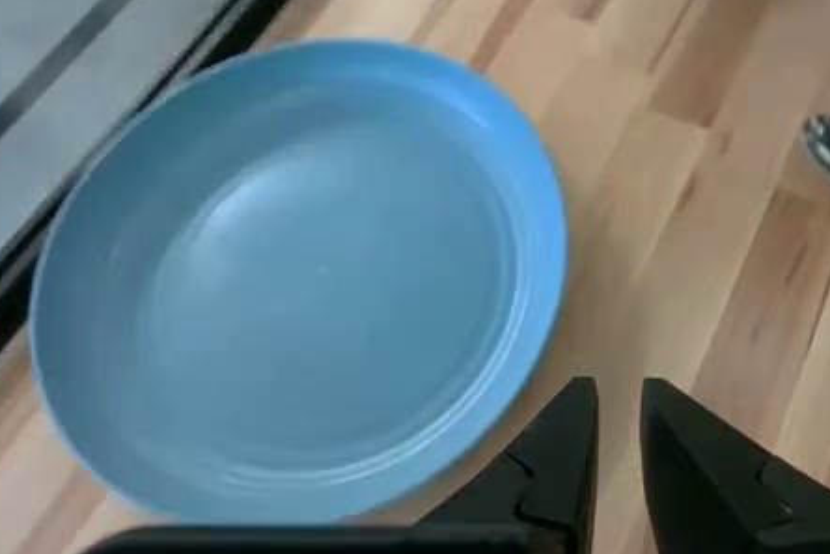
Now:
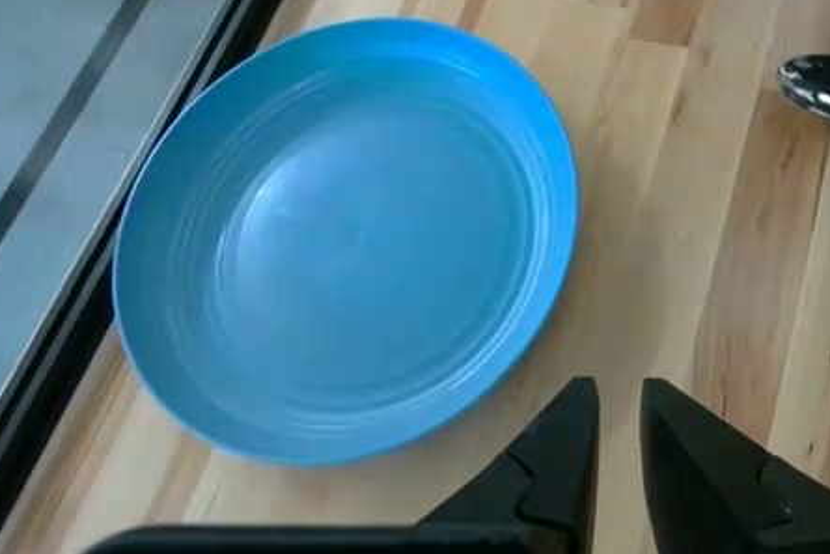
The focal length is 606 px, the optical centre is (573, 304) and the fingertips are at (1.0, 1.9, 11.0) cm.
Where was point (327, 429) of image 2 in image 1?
[263, 488]
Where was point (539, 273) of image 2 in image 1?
[516, 337]
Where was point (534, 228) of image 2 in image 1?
[515, 289]
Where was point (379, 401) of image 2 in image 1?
[329, 462]
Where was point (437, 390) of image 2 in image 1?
[394, 454]
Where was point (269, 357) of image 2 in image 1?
[201, 397]
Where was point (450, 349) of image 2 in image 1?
[411, 411]
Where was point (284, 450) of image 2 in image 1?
[203, 507]
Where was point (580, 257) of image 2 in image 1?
[564, 325]
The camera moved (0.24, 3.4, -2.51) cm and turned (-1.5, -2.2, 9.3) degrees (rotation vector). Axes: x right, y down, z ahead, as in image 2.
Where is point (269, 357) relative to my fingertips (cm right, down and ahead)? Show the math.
Match in image 1: (201, 397)
Lens distortion: small
With the camera's turn undone = (201, 397) rotated by (1.5, 2.2, -9.3) degrees = (252, 434)
Parallax in y = 434 - 357 = 77 px
Pixels from centre = 434 - 304 = 130 px
Depth = (focal length * move down - pixels from centre * move ahead) / parallax = (606 * 3.4 - 130 * (-2.51)) / 77 = (2060.4 - (-326.3)) / 77 = 2386.7 / 77 = 31.0 cm
Right of the camera = (x - centre x) * depth / focal length = (269 - 573) * 31.0 / 606 = -15.6 cm
Down from the camera = (y - centre y) * depth / focal length = (357 - 304) * 31.0 / 606 = 2.7 cm
From the fingertips = (right, down, depth) - fingertips = (-15.6, 2.7, 31.0) - (1.0, 1.9, 11.0) = (-16.6, 0.8, 20.0) cm
Between the fingers? no
